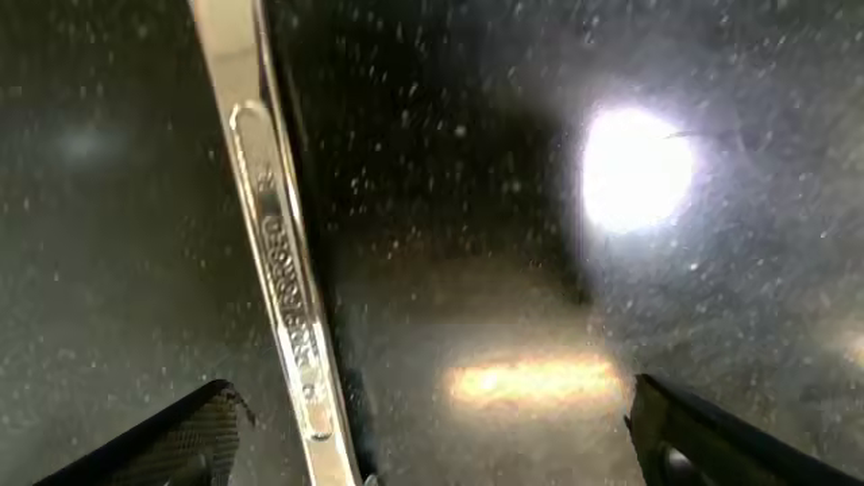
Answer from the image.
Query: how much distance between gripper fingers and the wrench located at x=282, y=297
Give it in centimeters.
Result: Close to 4.8 cm.
